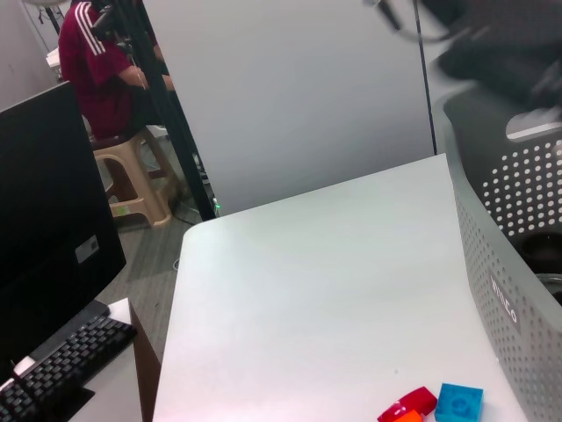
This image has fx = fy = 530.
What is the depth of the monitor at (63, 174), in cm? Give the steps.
Physical size ≈ 38.1 cm
Edge pixels: (63, 83), (63, 324)
Size in pixels = 324 - 83 = 241 px
Depth = focal length · physical size / size in pixels = 530 · 38.1 / 241 = 83.8 cm
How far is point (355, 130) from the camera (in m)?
0.878
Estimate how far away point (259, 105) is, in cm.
83.5
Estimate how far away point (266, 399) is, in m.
0.479
